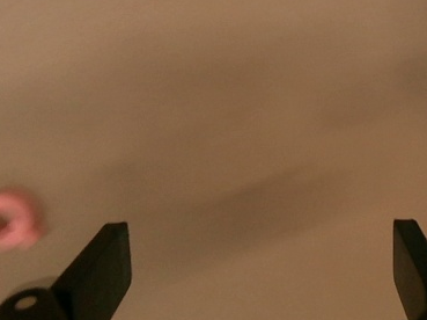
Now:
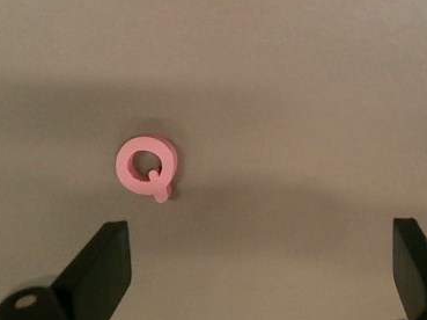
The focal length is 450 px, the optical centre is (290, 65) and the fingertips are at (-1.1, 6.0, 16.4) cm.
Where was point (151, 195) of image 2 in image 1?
[13, 247]
